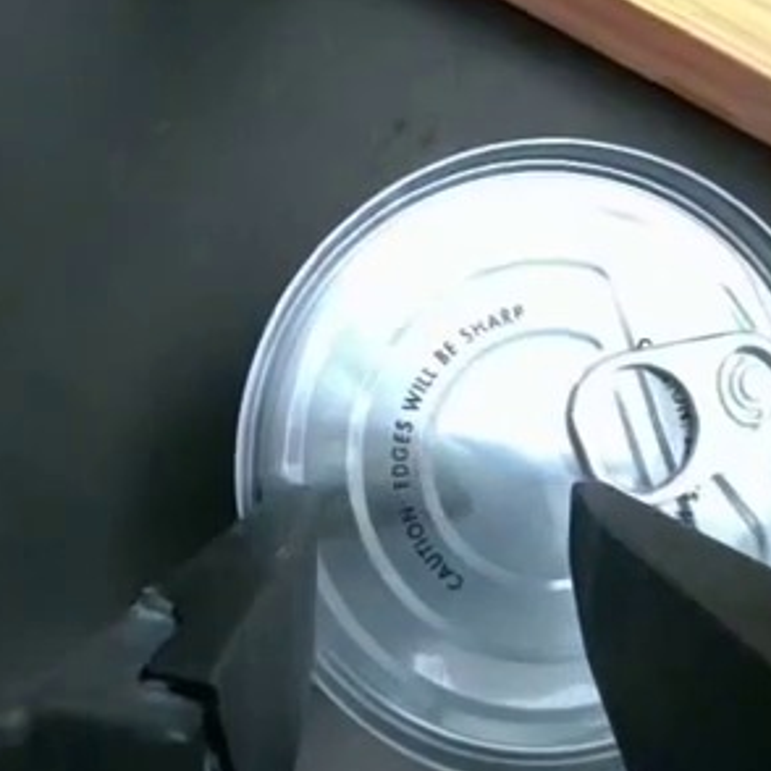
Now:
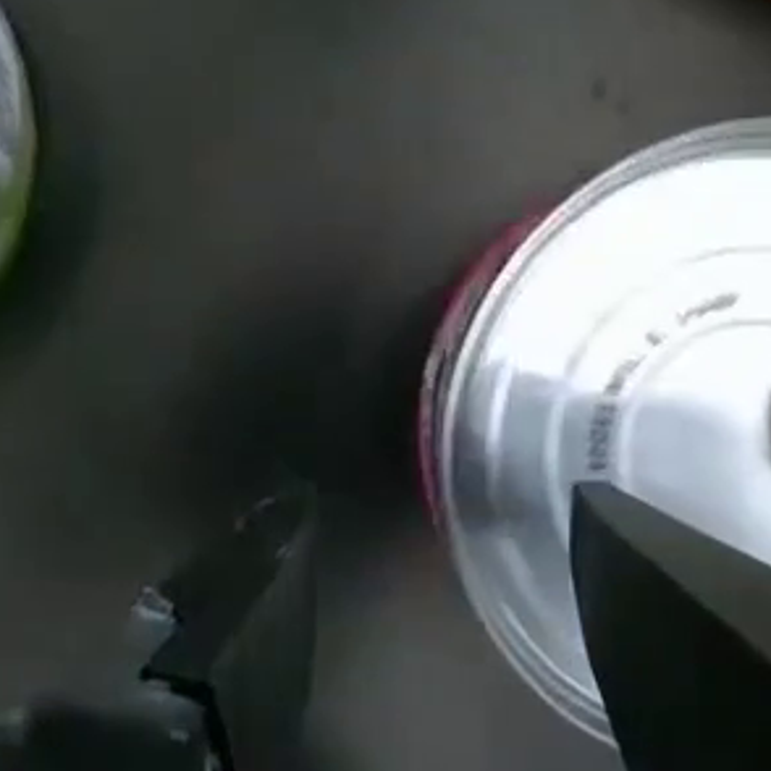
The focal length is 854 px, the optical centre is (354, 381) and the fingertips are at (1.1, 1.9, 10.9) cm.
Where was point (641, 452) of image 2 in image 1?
[445, 467]
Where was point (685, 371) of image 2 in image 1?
[479, 383]
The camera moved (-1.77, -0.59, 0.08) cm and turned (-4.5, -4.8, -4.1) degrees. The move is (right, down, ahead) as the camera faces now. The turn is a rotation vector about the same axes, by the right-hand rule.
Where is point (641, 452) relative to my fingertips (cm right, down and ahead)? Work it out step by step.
In image 1: (445, 467)
Lens distortion: small
With the camera's turn undone = (445, 467) rotated by (4.5, 4.8, 4.1) degrees = (513, 409)
Parallax in x = 513 - 641 = -128 px
Pixels from centre = 513 - 354 = 159 px
Depth = (focal length · move right - pixels from centre · move ahead) / parallax = (854 · (-1.77) - 159 · 0.08) / (-128) = (-1511.58 - 12.72) / (-128) = -1524.3 / (-128) = 11.9 cm
Right of the camera = (x - centre x) · depth / focal length = (641 - 354) · 11.9 / 854 = 4.0 cm
Down from the camera = (y - centre y) · depth / focal length = (452 - 381) · 11.9 / 854 = 1.0 cm
From the fingertips = (right, down, depth) - fingertips = (4.0, 1.0, 11.9) - (1.1, 1.9, 10.9) = (2.9, -0.9, 1.0) cm
Between the fingers? maybe
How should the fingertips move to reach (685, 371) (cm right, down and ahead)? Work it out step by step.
In image 1: (479, 383)
Lens distortion: small
With the camera's turn undone = (479, 383) rotated by (4.5, 4.8, 4.1) degrees = (555, 327)
Parallax in x = 555 - 685 = -130 px
Pixels from centre = 555 - 354 = 201 px
Depth = (focal length · move right - pixels from centre · move ahead) / parallax = (854 · (-1.77) - 201 · 0.08) / (-130) = (-1511.58 - 16.08) / (-130) = -1527.66 / (-130) = 11.8 cm
Right of the camera = (x - centre x) · depth / focal length = (685 - 354) · 11.8 / 854 = 4.6 cm
Down from the camera = (y - centre y) · depth / focal length = (371 - 381) · 11.8 / 854 = -0.1 cm
From the fingertips = (right, down, depth) - fingertips = (4.6, -0.1, 11.8) - (1.1, 1.9, 10.9) = (3.5, -2.0, 0.9) cm
Between the fingers? no
